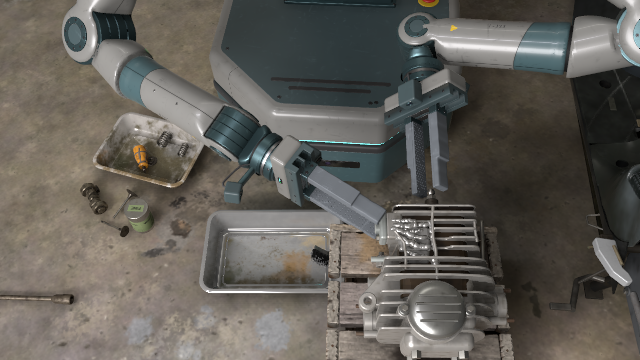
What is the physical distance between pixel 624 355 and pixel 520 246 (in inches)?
11.28

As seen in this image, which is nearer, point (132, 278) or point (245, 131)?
point (245, 131)

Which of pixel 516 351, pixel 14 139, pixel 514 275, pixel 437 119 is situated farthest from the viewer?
pixel 14 139

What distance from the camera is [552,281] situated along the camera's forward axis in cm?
126.8

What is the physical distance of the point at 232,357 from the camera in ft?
3.935

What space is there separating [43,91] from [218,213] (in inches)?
26.38

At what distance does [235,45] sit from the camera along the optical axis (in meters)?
1.324

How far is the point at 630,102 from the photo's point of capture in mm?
1231

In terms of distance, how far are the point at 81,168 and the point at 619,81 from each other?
48.53 inches

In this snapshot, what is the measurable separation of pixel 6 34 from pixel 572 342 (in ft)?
5.513

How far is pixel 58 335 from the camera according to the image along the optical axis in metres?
1.237

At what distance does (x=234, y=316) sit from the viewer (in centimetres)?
124.7

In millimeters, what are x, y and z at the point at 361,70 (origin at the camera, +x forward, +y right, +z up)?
(1270, 87, 229)

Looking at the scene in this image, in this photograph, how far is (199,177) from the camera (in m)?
1.447

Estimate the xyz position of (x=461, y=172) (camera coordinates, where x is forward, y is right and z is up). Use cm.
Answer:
(143.1, 33.3, 1.8)

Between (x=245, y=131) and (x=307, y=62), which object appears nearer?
(x=245, y=131)

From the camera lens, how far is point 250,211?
4.356 feet

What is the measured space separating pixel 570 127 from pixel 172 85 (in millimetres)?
1002

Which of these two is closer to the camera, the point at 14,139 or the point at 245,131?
the point at 245,131

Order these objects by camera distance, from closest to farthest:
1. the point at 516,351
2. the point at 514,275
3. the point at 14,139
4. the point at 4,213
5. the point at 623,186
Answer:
the point at 623,186 < the point at 516,351 < the point at 514,275 < the point at 4,213 < the point at 14,139

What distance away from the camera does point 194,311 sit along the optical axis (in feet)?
4.122

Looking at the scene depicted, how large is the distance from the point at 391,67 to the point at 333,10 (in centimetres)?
21.8

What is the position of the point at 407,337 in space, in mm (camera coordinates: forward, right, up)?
(829, 119, -215)
